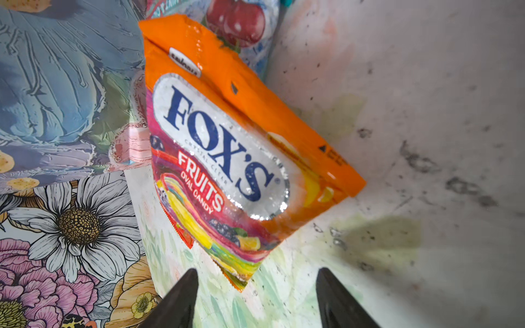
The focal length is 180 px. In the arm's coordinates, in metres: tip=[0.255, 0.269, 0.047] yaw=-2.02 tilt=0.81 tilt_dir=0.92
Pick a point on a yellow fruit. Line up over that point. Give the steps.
Yellow fruit: at (250, 243)
Spot straight below the gripper: (298, 243)
Error right in the image ≈ -0.011 m
Error up in the image ≈ 0.010 m
Image right, in the arm's axes = (cos(yaw), sin(yaw)) = (cos(-2.02), sin(-2.02)) = (-0.434, -0.901)
Image up, in the arm's axes = (-sin(yaw), cos(yaw)) = (0.901, -0.434)
Move = error right × image right + error up × image up = -0.011 × (-0.434, -0.901) + 0.010 × (0.901, -0.434) = (0.014, 0.006) m
New position = tip + move = (0.255, 0.269) + (0.014, 0.006) = (0.269, 0.275) m
Distance to move = √(0.014² + 0.006²) = 0.015 m
Already lined up (within 0.02 m)? 0.015 < 0.02, so yes
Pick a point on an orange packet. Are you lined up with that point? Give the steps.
Orange packet: at (248, 174)
Spot straight below the gripper: (298, 243)
Error right in the image ≈ -0.007 m
Error up in the image ≈ 0.050 m
Image right, in the arm's axes = (cos(yaw), sin(yaw)) = (cos(-2.02), sin(-2.02)) = (-0.434, -0.901)
Image up, in the arm's axes = (-sin(yaw), cos(yaw)) = (0.901, -0.434)
Move = error right × image right + error up × image up = -0.007 × (-0.434, -0.901) + 0.050 × (0.901, -0.434) = (0.048, -0.015) m
New position = tip + move = (0.255, 0.269) + (0.048, -0.015) = (0.303, 0.254) m
Distance to move = √(0.048² + (-0.015)²) = 0.050 m
Lined up (within 0.02 m)? 0.050 ≥ 0.02, so no
